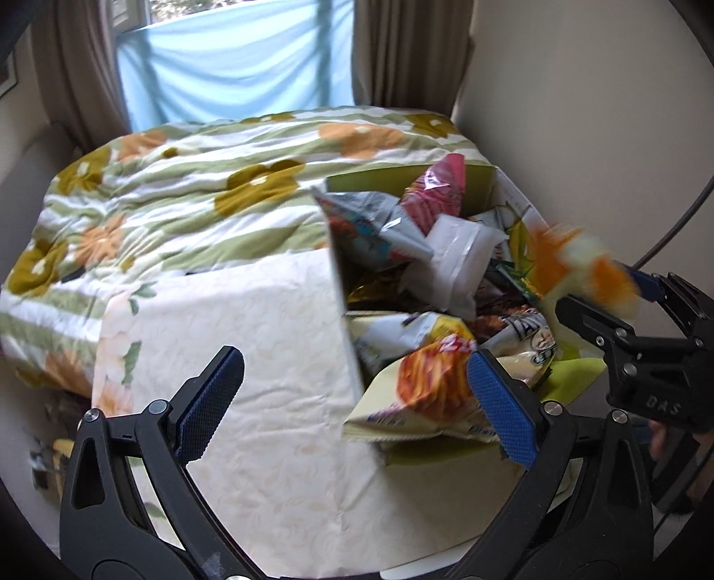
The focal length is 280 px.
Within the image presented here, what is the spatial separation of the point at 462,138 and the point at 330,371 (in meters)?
1.046

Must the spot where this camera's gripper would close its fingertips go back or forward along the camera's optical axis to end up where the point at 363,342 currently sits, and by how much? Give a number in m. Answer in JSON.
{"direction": "forward", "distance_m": 0.066}

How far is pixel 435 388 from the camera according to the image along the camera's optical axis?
0.473 ft

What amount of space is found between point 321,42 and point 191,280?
1322 millimetres

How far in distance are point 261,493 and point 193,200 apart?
0.811 meters

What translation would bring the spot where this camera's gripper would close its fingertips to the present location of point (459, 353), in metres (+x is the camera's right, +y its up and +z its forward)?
(0.063, -0.015, 0.027)

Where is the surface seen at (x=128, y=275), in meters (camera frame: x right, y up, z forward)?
(-0.648, -0.006, 0.581)

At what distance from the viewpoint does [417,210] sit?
0.910 ft

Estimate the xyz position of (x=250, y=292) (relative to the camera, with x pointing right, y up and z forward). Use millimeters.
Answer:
(-150, -27, 366)

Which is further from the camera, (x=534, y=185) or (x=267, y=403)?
(x=534, y=185)

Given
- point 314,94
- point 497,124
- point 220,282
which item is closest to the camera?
point 220,282

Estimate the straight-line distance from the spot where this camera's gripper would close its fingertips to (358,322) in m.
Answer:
0.067

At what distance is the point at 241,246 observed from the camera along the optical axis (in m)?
0.626

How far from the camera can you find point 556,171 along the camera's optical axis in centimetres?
71.1

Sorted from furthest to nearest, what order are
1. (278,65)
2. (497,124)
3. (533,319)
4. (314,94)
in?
(314,94) > (278,65) > (497,124) > (533,319)

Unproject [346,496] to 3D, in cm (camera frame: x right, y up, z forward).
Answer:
(-1.1, -24.0, 22.4)

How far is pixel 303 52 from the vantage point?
1032 millimetres

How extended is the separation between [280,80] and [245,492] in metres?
1.565

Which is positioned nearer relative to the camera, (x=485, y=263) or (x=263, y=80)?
(x=485, y=263)

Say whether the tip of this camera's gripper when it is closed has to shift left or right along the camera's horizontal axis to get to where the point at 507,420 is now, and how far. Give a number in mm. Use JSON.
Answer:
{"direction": "right", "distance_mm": 52}

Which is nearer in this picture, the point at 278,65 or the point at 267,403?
the point at 267,403

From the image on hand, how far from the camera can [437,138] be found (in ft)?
3.203

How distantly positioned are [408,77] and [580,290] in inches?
56.13

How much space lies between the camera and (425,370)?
15.6cm

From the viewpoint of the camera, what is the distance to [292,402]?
0.286m

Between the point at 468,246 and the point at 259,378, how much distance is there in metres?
0.272

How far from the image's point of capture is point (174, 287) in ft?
1.198
